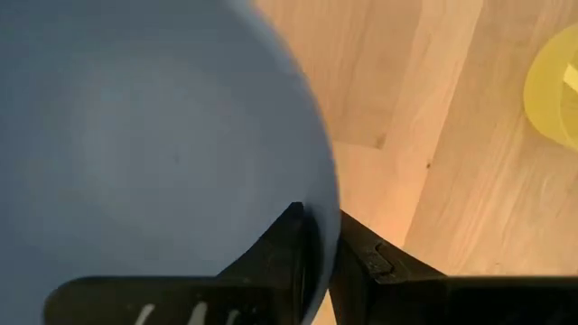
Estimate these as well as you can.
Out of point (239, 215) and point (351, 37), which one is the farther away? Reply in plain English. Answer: Point (351, 37).
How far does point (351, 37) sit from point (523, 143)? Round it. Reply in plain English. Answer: That's roughly 18 centimetres.
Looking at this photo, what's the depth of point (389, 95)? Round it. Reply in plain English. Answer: About 25 centimetres.
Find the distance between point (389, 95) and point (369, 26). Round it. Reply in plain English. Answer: It's about 6 centimetres.
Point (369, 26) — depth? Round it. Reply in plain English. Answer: 23 centimetres from the camera.
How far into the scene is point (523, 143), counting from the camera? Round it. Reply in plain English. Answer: It's roughly 26 centimetres from the lens.
